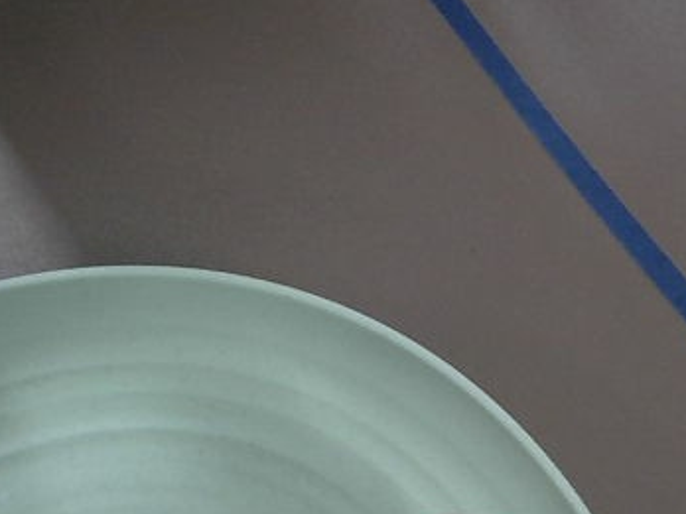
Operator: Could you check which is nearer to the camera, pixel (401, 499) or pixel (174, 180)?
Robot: Pixel (401, 499).
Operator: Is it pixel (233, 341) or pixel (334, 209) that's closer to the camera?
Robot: Pixel (233, 341).
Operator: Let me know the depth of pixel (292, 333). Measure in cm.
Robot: 22.1 centimetres.
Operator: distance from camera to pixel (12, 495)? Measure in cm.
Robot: 21.2 centimetres.
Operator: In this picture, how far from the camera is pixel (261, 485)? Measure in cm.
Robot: 21.9 centimetres.
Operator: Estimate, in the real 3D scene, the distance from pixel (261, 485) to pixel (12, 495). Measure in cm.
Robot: 5.6 centimetres.
